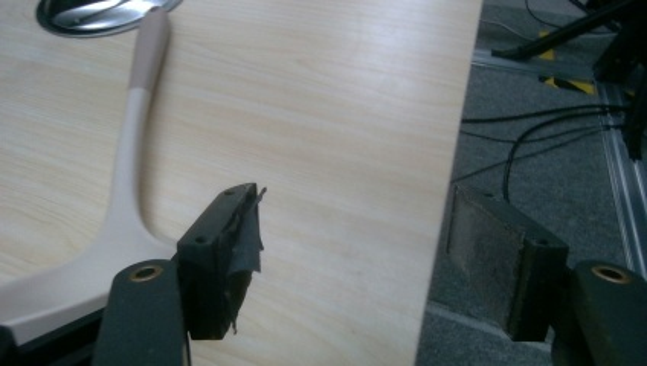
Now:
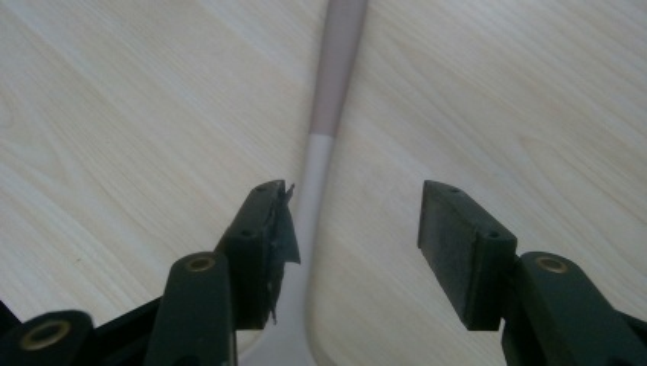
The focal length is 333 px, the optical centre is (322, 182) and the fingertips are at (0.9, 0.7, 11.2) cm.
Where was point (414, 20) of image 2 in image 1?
[206, 29]
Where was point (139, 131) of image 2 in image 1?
out of view
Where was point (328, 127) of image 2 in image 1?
[142, 82]
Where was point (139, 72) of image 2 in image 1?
out of view
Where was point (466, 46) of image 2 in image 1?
[245, 30]
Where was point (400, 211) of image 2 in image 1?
[232, 129]
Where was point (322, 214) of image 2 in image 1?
[146, 143]
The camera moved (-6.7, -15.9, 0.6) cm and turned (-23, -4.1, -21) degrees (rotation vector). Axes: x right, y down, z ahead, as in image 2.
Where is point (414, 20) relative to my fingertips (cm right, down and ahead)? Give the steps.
In image 1: (206, 29)
Lens distortion: small
Corrected for the turn = (206, 29) rotated by (23, 4.1, 21) degrees = (308, -220)
Shift in y = -220 - 20 = -240 px
Pixels from centre = -220 - 182 = -402 px
Depth = (focal length · move down - pixels from centre · move ahead) / shift = (333 · (-15.9) - (-402) · 0.6) / (-240) = (-5294.7 - (-241.2)) / (-240) = -5053.5 / (-240) = 21.1 cm
Right of the camera = (x - centre x) · depth / focal length = (414 - 322) · 21.1 / 333 = 5.8 cm
Down from the camera = (y - centre y) · depth / focal length = (20 - 182) · 21.1 / 333 = -10.3 cm
From the fingertips = (right, down, depth) - fingertips = (5.8, -10.3, 21.1) - (0.9, 0.7, 11.2) = (4.9, -11.0, 9.9) cm
Between the fingers? no
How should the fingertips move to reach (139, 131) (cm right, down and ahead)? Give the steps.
In image 1: out of view, so can't triangulate
Depth by eye ≈ 19.4 cm
Right of the camera = (x - centre x) · depth / focal length = (139 - 322) · 19.4 / 333 = -10.7 cm
Down from the camera = (y - centre y) · depth / focal length = (131 - 182) · 19.4 / 333 = -3.0 cm
From the fingertips = (right, down, depth) - fingertips = (-10.7, -3.0, 19.4) - (0.9, 0.7, 11.2) = (-11.6, -3.7, 8.2) cm
Between the fingers? no
